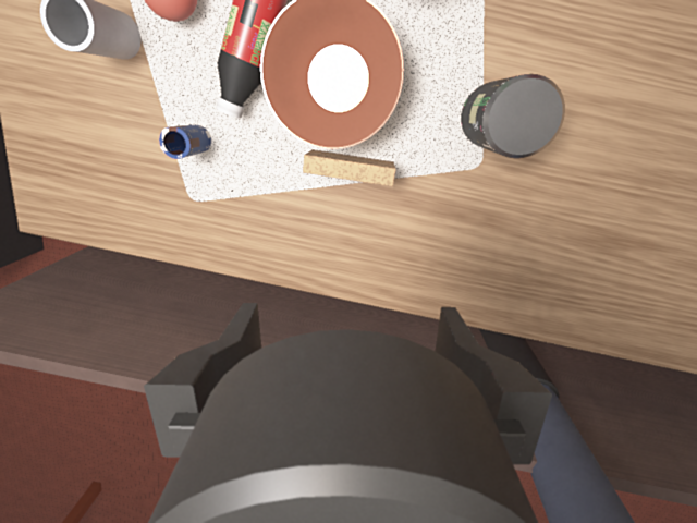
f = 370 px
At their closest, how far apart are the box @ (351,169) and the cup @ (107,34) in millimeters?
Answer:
233 millimetres.
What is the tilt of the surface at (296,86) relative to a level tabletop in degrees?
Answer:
60°.
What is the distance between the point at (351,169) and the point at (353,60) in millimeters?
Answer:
129 millimetres.
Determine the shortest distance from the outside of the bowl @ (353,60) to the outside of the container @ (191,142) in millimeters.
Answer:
106 millimetres.
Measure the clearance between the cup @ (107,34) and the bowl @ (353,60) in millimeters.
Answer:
166 millimetres.
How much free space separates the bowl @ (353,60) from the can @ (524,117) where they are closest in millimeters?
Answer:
79 millimetres.
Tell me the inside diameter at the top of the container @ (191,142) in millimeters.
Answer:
27 millimetres.
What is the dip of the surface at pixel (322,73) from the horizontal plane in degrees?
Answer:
0°.
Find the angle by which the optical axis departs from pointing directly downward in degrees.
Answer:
23°.
